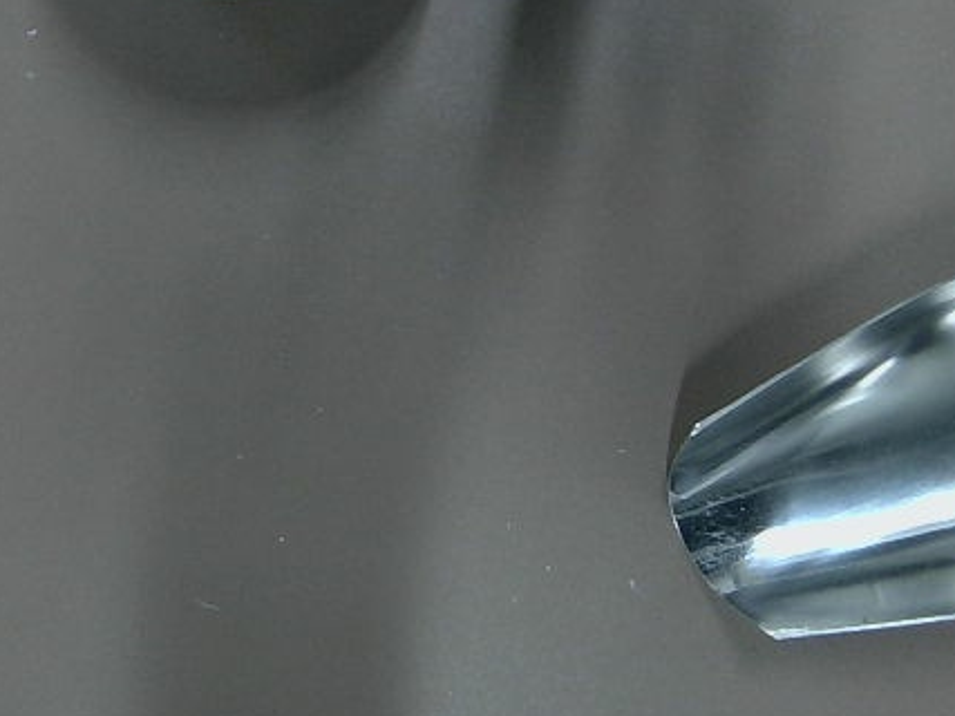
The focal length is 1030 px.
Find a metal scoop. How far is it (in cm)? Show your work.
Location: (924, 473)
Edge pixels: (889, 311), (928, 620)
Size in pixels = √((928 − 889)² + (620 − 311)²) = 311 px
Real size ≈ 9.5 cm
Depth = focal length × real size ÷ size in pixels = 1030 × 9.5 ÷ 311 = 31.5 cm
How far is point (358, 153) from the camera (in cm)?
34.1
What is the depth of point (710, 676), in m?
0.332
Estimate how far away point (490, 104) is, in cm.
33.9
